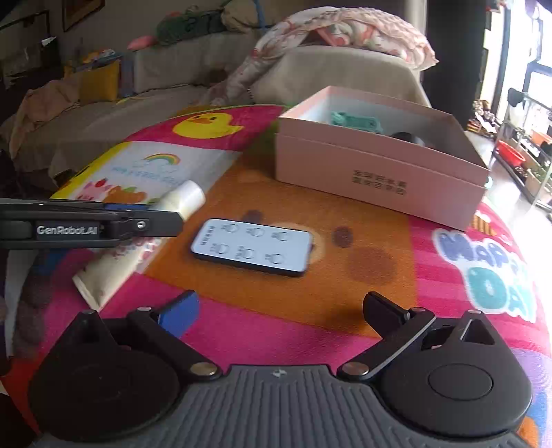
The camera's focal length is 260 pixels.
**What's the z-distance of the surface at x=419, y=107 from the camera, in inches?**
11.8 inches

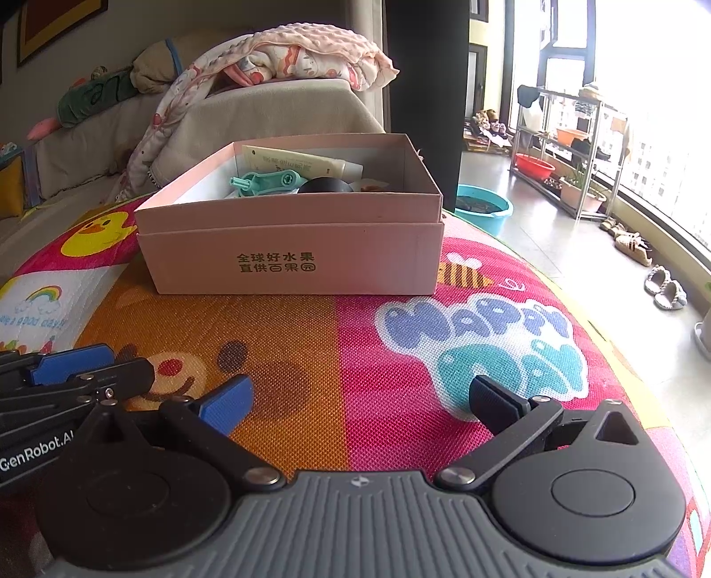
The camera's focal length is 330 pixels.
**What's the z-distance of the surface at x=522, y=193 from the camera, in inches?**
77.0 inches

